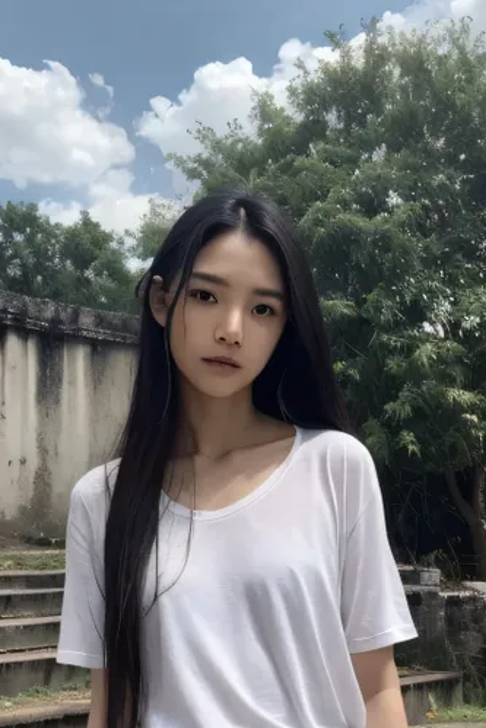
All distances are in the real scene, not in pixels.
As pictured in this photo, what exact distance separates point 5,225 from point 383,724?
2103 centimetres

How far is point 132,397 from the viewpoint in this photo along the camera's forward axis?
1.30 meters

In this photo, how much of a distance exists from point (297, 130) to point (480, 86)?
2265mm

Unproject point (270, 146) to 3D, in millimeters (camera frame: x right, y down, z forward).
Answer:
(349, -2753, 10437)

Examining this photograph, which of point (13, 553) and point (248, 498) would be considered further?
point (13, 553)

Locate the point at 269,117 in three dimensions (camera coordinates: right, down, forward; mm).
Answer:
(335, -3162, 10594)

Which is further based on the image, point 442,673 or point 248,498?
point 442,673

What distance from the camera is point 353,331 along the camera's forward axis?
7.90m

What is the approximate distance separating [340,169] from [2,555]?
541cm

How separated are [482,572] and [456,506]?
42.3 inches

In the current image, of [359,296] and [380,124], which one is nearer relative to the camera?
[359,296]

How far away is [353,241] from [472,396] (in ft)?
6.16

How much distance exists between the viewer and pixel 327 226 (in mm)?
7834

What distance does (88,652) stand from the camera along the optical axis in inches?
43.6

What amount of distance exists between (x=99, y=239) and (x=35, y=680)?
58.4ft

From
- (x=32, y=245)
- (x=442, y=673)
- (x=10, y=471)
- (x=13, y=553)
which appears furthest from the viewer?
(x=32, y=245)

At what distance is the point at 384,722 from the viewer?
103 cm

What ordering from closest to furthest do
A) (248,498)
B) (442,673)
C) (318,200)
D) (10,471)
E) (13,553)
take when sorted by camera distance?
1. (248,498)
2. (442,673)
3. (13,553)
4. (10,471)
5. (318,200)

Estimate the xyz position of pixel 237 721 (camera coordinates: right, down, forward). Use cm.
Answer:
(-1, 44, 97)

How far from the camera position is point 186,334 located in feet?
3.89

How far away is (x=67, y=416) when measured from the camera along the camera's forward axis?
7.85 m

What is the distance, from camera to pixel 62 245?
2043cm

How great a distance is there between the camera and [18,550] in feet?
21.4
